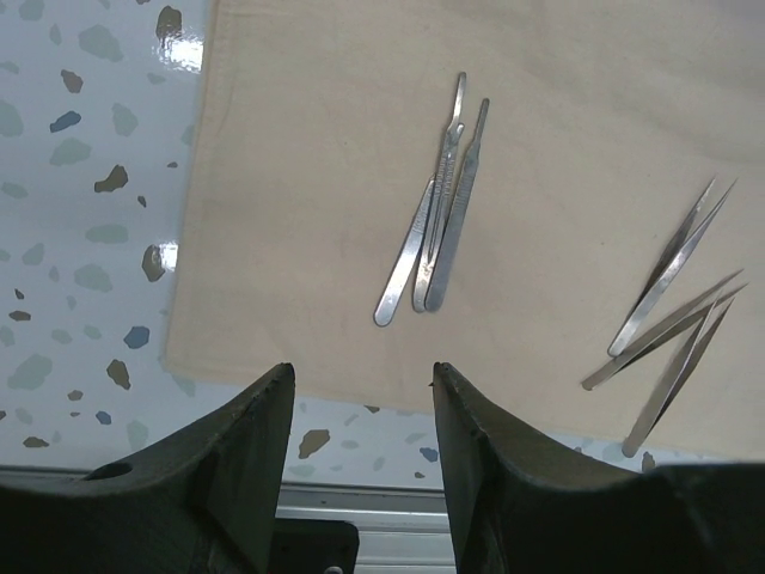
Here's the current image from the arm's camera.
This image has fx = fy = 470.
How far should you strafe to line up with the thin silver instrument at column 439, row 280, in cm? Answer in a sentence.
The horizontal offset in the image from the tool tip to the thin silver instrument at column 439, row 280 is 3.9 centimeters to the right.

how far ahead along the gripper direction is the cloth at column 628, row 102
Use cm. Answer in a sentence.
Projected onto the approach axis, the distance from the fingertips to the cloth at column 628, row 102 comes to 17.9 centimeters.

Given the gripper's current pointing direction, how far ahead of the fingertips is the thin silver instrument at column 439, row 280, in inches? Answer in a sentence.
The approach depth from the fingertips to the thin silver instrument at column 439, row 280 is about 4.4 inches.

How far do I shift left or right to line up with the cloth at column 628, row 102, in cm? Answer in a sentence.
The lateral shift required before the jaws line up with the cloth at column 628, row 102 is 14.8 centimeters to the right.

